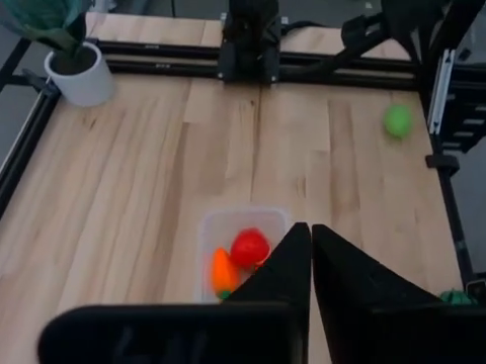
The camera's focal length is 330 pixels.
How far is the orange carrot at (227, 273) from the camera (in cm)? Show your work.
True size ≈ 3.5 cm
Opposite edges: (212, 273), (237, 273)
Size in pixels = 237 − 212 = 25 px
Distance from the camera = focal length × true size / size in pixels = 330 × 3.5 / 25 = 46.2 cm
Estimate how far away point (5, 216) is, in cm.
51.0
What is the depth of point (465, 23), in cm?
55.1
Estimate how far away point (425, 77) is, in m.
0.657
